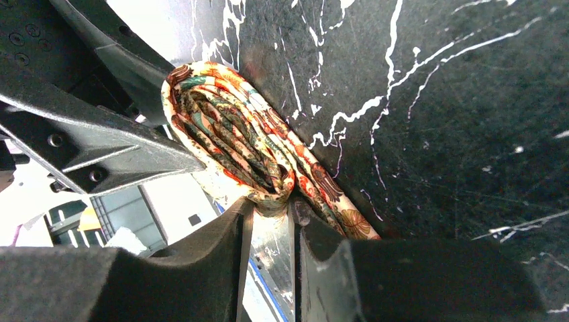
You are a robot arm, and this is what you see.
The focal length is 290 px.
Measure how far the patterned cloth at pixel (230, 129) is from the gripper's fingertips. Give it in cm. Leave out the unit.
4.1

